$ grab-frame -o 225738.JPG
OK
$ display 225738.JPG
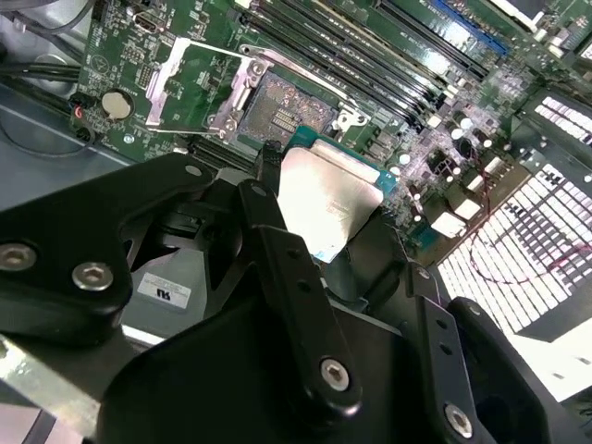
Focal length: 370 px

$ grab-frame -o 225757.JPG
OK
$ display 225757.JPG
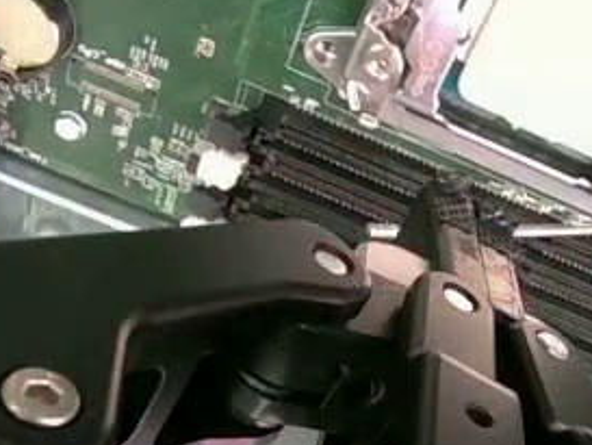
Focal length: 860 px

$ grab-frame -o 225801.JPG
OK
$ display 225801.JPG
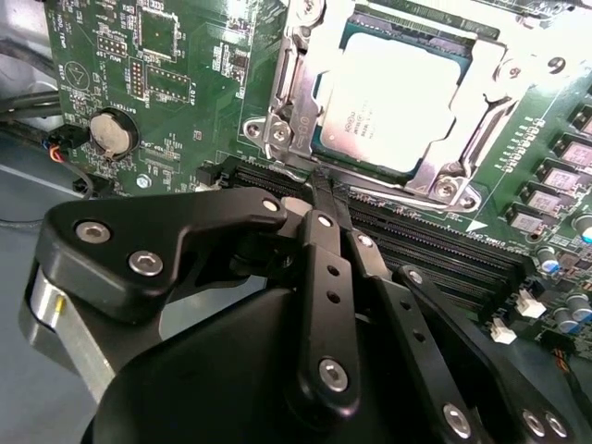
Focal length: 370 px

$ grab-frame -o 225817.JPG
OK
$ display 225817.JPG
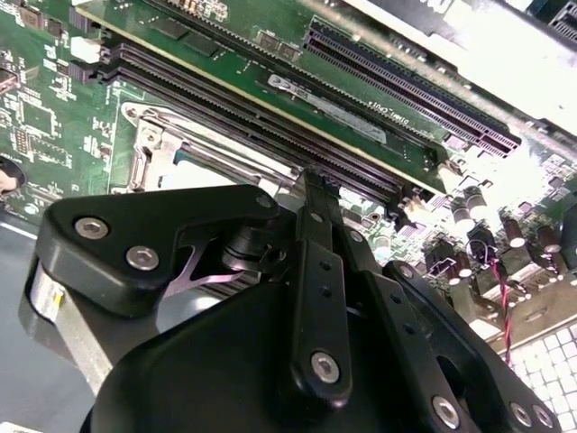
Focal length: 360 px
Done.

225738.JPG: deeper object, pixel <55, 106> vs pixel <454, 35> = Pixel <55, 106>
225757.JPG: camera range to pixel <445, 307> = 113 mm
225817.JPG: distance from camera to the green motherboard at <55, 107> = 169 mm
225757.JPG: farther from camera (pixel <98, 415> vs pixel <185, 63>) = Pixel <185, 63>
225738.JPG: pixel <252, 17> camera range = 231 mm
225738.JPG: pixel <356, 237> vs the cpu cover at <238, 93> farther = The cpu cover at <238, 93>
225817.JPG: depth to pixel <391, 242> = 189 mm
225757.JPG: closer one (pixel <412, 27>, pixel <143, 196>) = Pixel <412, 27>
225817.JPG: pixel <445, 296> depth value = 202 mm
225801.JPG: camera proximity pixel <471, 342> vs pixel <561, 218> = Pixel <471, 342>
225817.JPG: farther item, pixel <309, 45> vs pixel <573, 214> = Pixel <573, 214>
